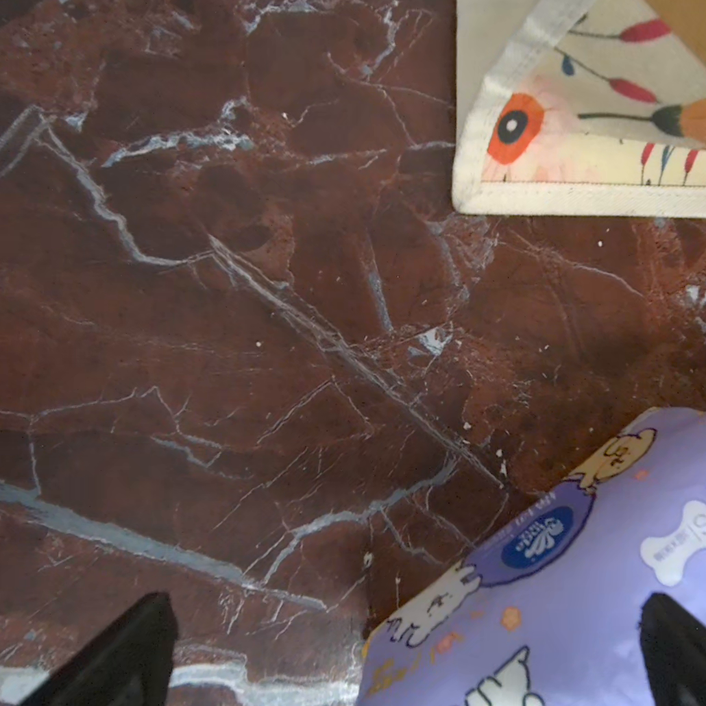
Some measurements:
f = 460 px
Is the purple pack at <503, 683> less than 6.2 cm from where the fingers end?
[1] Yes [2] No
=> 1
